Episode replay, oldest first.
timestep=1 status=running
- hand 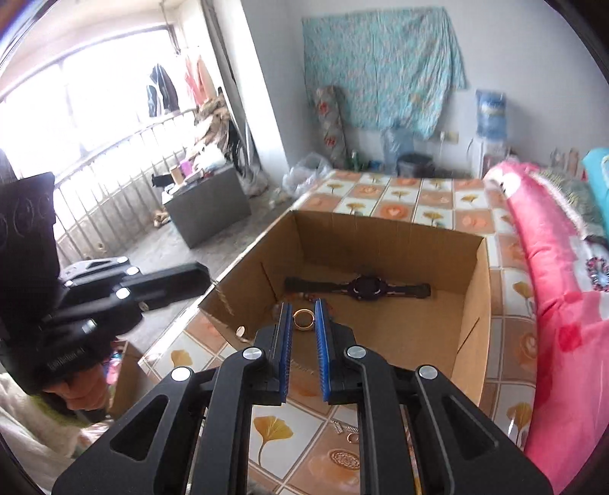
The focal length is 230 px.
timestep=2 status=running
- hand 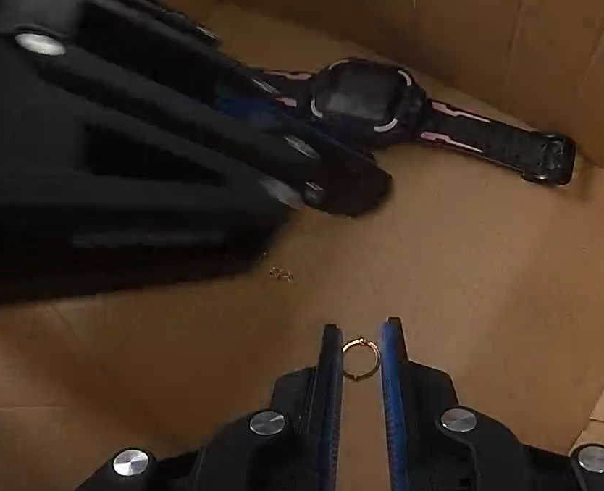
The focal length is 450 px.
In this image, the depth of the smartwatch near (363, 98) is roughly 19 cm.
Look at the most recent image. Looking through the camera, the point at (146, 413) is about 19 cm away.
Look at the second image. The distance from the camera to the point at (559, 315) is 16 cm.
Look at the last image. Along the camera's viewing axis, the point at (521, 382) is 15 cm out.
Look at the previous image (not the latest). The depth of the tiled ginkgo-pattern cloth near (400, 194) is 58 cm.
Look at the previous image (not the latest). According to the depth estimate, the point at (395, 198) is 57 cm from the camera.
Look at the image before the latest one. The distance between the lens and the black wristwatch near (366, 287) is 35 cm.
